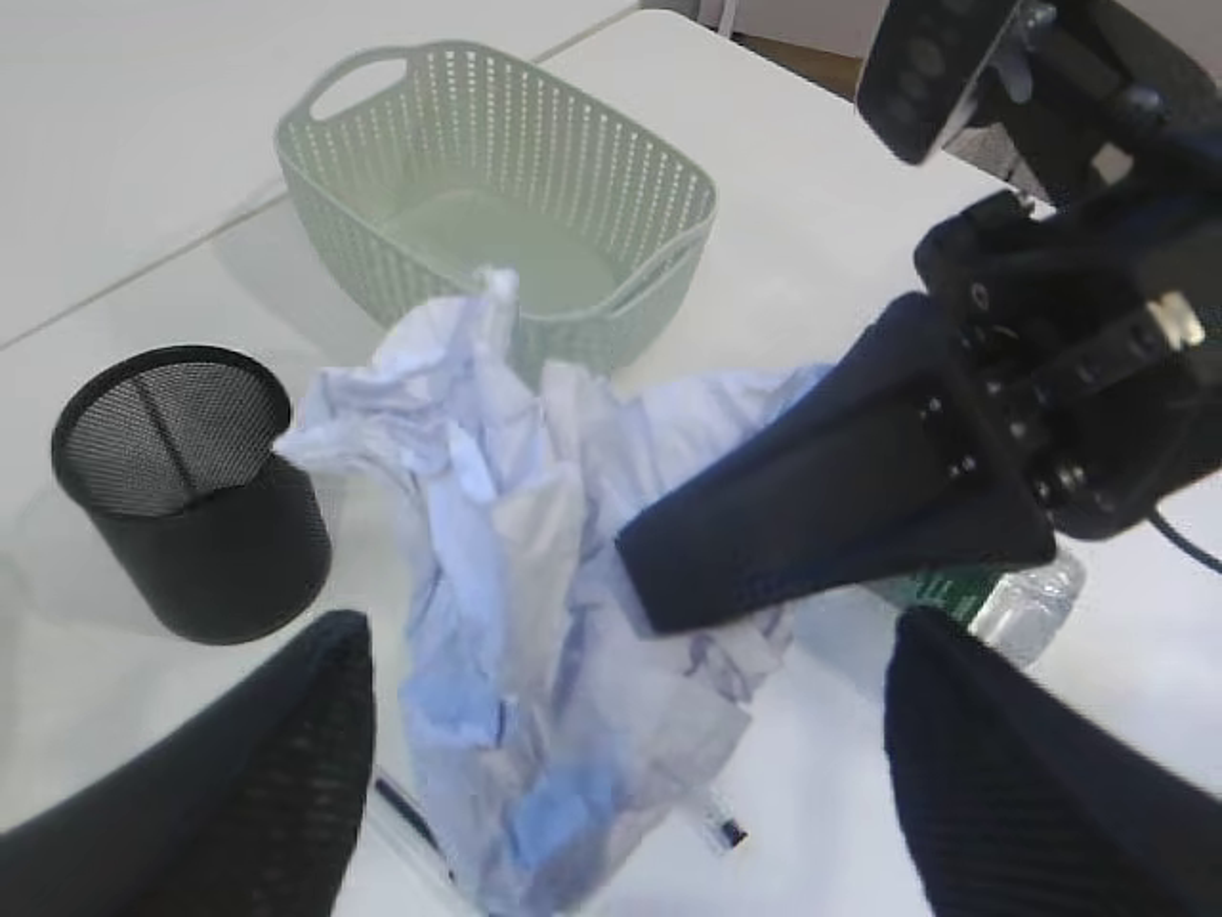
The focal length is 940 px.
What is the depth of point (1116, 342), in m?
0.154
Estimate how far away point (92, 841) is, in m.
0.071
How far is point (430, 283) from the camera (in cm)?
43.7
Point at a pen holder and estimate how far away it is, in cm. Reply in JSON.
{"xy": [182, 488], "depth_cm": 42.4}
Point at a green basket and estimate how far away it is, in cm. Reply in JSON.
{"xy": [497, 211], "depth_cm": 58.7}
